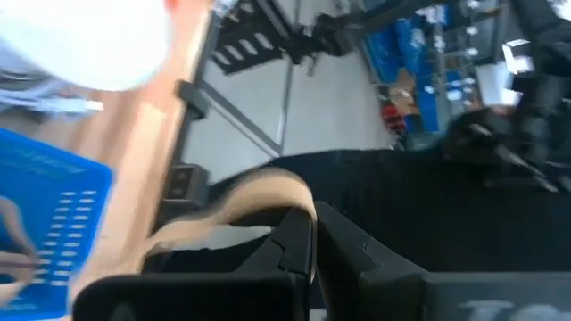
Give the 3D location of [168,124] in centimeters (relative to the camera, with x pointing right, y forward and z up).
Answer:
(-15.4, 37.2, 5.0)

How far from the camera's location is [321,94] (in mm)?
3146

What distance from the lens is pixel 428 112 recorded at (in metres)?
5.008

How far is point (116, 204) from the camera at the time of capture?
30.2 centimetres

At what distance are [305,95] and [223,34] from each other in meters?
2.191

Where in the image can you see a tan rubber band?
(259, 198)

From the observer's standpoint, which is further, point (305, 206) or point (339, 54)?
point (339, 54)

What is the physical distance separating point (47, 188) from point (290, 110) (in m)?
2.300

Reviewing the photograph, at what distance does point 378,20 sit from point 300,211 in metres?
0.631

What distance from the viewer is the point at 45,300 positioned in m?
0.205

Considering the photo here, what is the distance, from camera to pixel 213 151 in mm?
1627

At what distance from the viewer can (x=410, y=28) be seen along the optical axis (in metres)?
4.322

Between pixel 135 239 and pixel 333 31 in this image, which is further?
pixel 333 31

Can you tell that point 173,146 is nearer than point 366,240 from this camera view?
No

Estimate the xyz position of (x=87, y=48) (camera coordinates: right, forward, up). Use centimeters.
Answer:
(-9.2, 13.2, 5.3)

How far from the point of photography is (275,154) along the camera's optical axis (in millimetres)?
2183

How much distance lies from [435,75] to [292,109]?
3.350m

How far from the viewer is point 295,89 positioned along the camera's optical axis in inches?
103.38
